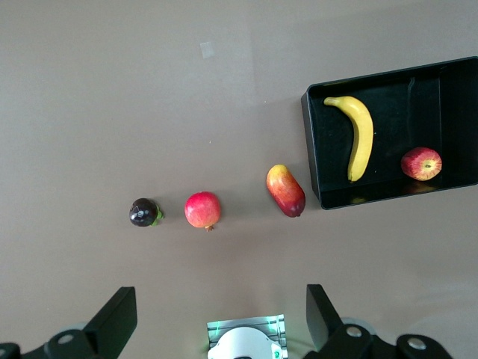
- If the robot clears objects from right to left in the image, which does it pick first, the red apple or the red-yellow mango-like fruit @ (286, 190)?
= the red apple
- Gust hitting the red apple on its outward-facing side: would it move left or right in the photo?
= left
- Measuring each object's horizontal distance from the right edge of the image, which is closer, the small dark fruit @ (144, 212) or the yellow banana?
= the yellow banana
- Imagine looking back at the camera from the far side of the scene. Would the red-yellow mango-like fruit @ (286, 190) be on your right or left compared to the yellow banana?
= right
